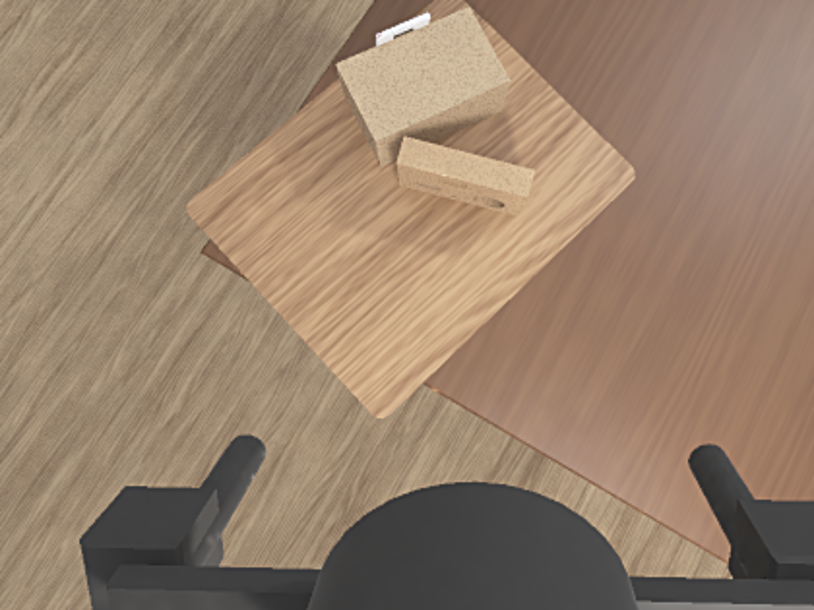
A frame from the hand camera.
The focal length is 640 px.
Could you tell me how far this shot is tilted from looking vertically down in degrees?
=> Approx. 7°.
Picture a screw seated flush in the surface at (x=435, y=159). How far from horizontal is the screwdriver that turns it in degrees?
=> Approx. 90°.
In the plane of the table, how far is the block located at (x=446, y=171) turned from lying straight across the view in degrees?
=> Approx. 15°.
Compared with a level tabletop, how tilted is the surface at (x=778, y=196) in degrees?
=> Approx. 0°.
